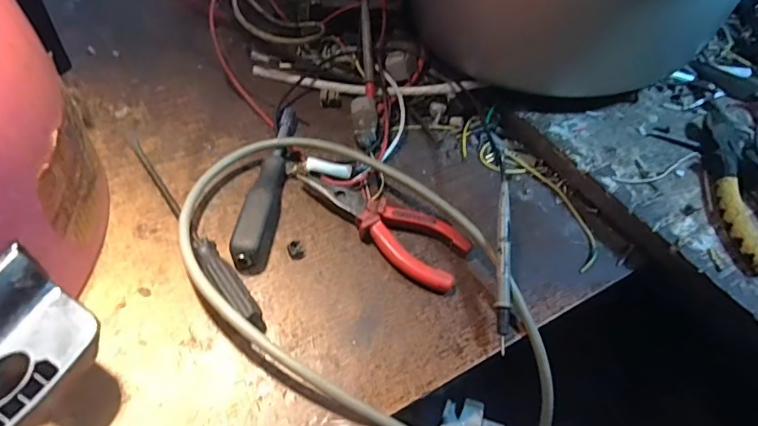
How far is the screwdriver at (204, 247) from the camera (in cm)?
36.5
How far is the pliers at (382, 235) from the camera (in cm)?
38.2
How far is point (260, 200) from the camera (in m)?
0.388
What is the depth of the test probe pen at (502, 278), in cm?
34.4
